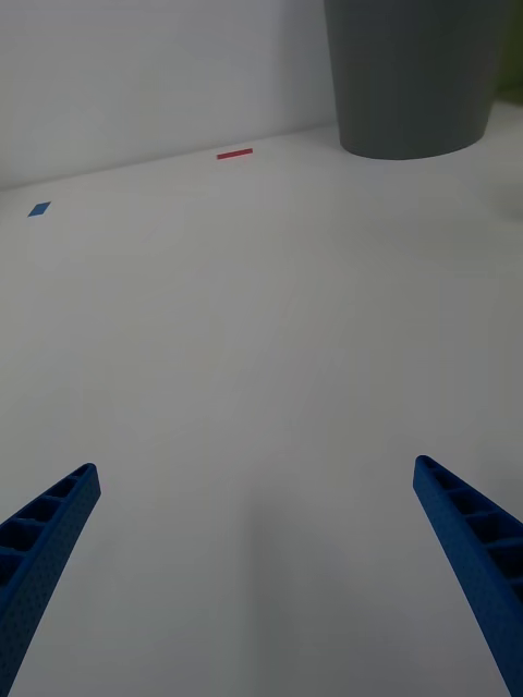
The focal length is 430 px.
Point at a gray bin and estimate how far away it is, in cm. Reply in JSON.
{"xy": [392, 78], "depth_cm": 39.1}
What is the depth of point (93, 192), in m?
0.520
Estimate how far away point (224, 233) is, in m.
0.382
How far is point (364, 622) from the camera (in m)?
0.150
